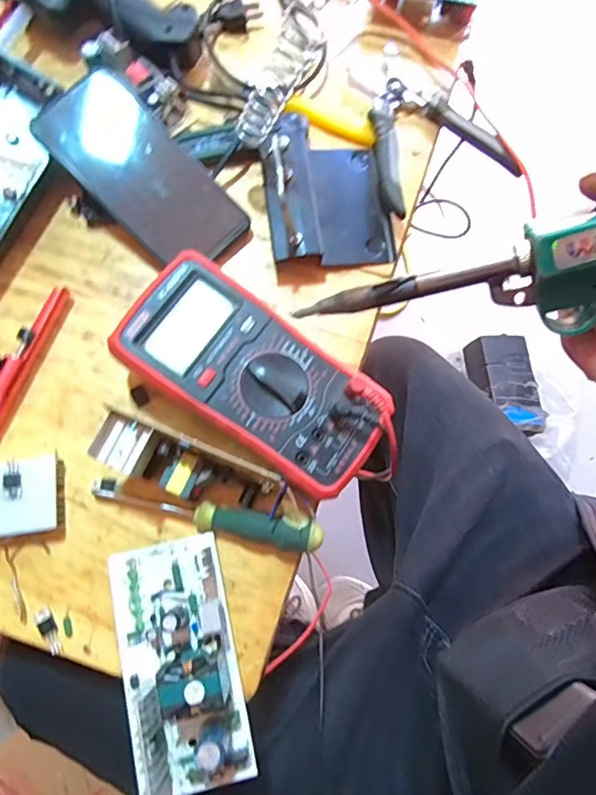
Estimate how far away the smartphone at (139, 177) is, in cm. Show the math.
Edges: (67, 91), (217, 259)
Physical span across the line of sight ≈ 17.3 cm
Apparent span = √((217 − 67)² + (259 − 91)²) = 225 px
Focal length ≈ 500 px
Depth = focal length × physical span / apparent span = 500 × 17.3 / 225 = 38.4 cm
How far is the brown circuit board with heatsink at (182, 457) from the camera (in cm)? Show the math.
Edges: (94, 437), (268, 509)
Physical span across the line of sight ≈ 12.3 cm
Apparent span = √((268 − 94)² + (509 − 437)²) = 188 px
Depth = focal length × physical span / apparent span = 500 × 12.3 / 188 = 32.7 cm
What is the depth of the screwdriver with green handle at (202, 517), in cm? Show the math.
Edges: (94, 484), (322, 540)
Physical span across the line of sight ≈ 15.9 cm
Apparent span = √((322 − 94)² + (540 − 484)²) = 235 px
Depth = focal length × physical span / apparent span = 500 × 15.9 / 235 = 33.8 cm
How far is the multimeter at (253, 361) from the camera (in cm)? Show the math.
Edges: (140, 294), (390, 477)
Physical span across the line of sight ≈ 21.3 cm
Apparent span = √((390 − 140)² + (477 − 294)²) = 310 px
Depth = focal length × physical span / apparent span = 500 × 21.3 / 310 = 34.4 cm
